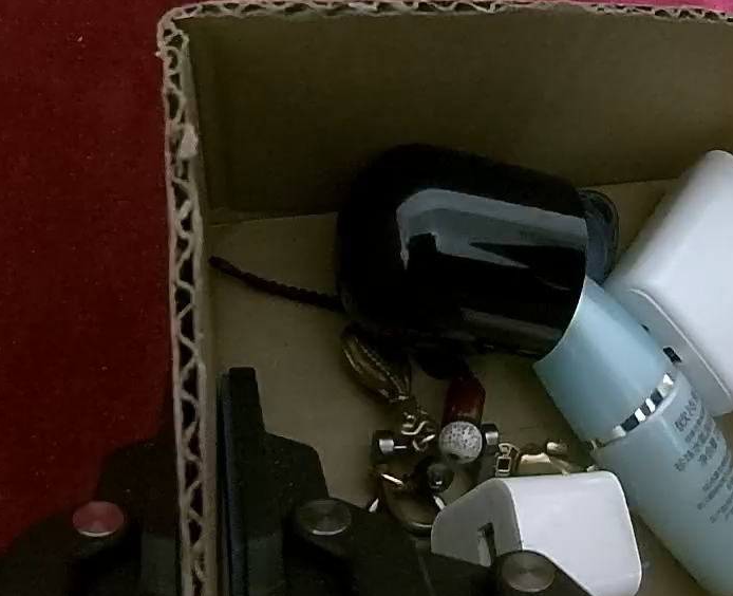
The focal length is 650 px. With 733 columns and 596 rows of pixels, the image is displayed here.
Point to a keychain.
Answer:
[428,444]

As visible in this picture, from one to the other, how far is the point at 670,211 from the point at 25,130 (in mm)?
159

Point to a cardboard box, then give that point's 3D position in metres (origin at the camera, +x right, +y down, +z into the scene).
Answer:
(428, 42), at (0.011, -0.039, 0.095)

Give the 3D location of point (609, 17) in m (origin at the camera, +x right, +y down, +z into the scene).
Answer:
(0.043, -0.044, 0.096)

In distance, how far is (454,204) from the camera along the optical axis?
0.11 m

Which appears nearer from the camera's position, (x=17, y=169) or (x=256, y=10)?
(x=256, y=10)

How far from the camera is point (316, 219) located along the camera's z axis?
0.476 feet

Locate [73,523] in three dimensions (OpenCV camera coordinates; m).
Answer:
(-0.035, 0.030, 0.073)

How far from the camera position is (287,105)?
105mm

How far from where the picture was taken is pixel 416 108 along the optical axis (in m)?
0.11

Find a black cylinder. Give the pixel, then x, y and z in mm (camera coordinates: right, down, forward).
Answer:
[470, 259], at (18, -6, 111)

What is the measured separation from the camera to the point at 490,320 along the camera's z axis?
0.380 feet

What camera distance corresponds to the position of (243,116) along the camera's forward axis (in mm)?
105

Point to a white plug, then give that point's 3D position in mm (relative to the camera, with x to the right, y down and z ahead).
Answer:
(544, 534), at (32, 41, 105)

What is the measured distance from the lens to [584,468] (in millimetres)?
136

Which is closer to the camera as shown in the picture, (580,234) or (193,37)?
(193,37)

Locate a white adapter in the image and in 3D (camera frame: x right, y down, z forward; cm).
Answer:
(713, 275), at (8.0, -0.3, 13.3)

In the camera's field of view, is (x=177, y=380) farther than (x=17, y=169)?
No

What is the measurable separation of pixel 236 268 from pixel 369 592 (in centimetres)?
8.4

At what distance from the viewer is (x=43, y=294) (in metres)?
0.13

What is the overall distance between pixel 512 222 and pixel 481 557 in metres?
0.06

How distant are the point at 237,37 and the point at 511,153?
0.232 ft

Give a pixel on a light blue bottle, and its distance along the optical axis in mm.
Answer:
[660,444], 124 mm
